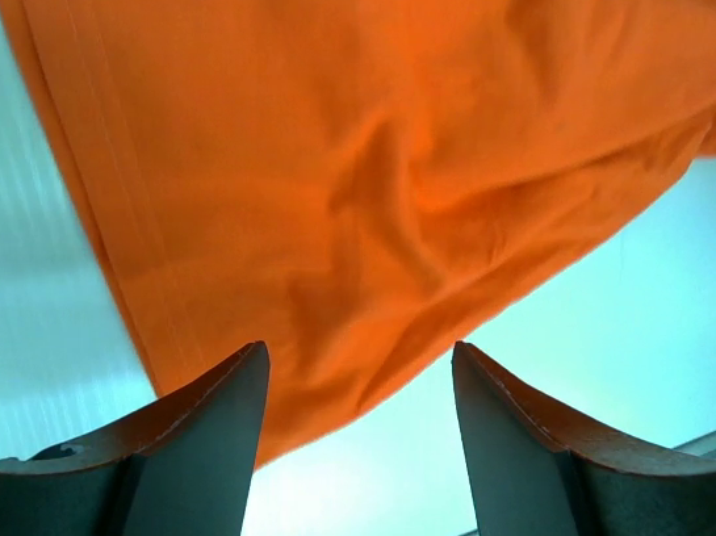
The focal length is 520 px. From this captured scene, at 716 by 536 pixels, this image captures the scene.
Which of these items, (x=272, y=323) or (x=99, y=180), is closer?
(x=99, y=180)

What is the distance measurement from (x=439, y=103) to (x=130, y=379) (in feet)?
0.486

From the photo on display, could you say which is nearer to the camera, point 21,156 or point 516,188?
point 21,156

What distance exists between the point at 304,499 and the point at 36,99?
6.88 inches

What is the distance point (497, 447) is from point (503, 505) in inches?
0.41

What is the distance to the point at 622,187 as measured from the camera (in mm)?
239

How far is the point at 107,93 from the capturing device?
0.151 meters

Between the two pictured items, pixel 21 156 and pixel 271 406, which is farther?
pixel 271 406

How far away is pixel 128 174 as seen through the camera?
0.157 m

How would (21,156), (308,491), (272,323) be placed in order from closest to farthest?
1. (21,156)
2. (272,323)
3. (308,491)

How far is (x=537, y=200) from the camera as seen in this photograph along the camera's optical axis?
222 mm

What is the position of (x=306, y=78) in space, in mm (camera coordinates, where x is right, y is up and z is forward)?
(-17, 62, 171)

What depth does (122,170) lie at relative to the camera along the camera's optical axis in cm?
15.6

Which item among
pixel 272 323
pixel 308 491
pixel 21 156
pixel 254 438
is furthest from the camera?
pixel 308 491

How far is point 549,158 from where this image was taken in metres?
0.215

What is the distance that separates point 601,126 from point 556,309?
0.290 feet

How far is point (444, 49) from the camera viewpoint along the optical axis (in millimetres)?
192

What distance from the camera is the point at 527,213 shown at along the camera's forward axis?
0.221m

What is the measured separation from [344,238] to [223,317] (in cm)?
5.2

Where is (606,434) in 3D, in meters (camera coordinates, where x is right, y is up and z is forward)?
(0.040, -0.026, 0.080)

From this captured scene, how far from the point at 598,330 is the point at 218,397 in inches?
9.23

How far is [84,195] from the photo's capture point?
0.155m

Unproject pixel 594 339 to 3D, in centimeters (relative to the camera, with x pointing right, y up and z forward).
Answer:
(12.7, -3.9, 27.3)
